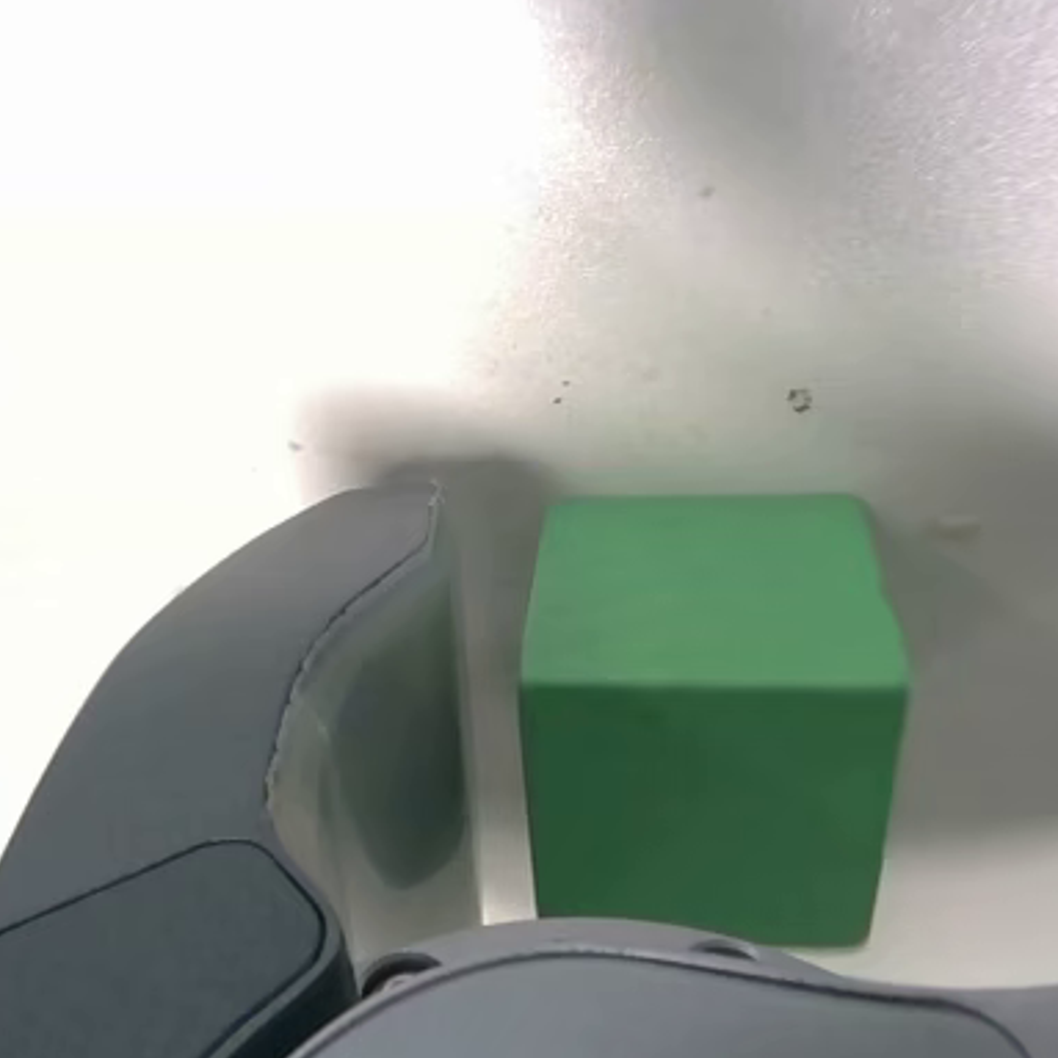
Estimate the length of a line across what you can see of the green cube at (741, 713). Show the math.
Actual span ≈ 3.7 cm
Edge pixels: (522, 687), (900, 732)
Span in pixels = √((900 − 522)² + (732 − 687)²) = 381 px
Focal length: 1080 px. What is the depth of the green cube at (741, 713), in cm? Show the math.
Depth = focal length × actual span / span in pixels = 1080 × 3.7 / 381 = 10.5 cm
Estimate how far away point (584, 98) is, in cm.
11.7
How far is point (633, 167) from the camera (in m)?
0.120
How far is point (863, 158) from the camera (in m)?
0.115
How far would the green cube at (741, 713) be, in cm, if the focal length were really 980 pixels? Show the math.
Depth = focal length × actual span / span in pixels = 980 × 3.7 / 381 = 9.5 cm
